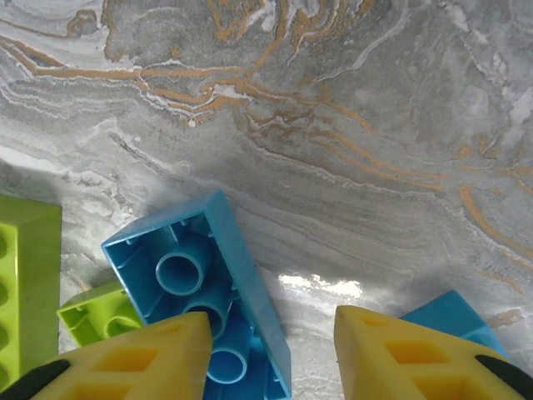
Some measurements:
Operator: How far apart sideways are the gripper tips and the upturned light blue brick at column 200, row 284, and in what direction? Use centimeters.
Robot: 1.9 to the left
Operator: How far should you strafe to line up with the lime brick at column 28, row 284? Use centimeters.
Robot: 7.5 to the left
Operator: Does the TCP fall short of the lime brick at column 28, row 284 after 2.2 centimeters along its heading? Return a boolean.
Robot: False
